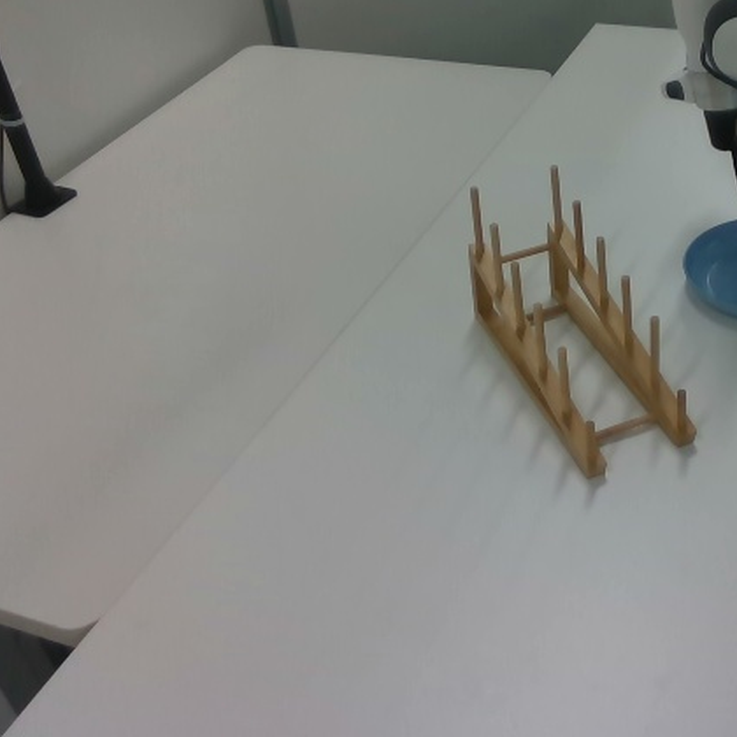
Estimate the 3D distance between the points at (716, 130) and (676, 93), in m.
0.07
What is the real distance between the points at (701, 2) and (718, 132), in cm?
15.7
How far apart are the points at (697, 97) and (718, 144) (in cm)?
6.2
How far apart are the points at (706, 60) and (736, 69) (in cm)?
12.3
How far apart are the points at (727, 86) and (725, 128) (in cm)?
5.5
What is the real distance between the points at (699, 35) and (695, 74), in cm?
4.9
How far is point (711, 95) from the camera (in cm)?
119.3
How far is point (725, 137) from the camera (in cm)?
122.3
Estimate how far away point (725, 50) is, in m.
1.05
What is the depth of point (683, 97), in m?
1.25
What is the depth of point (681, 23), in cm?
116.5
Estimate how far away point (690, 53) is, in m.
1.19
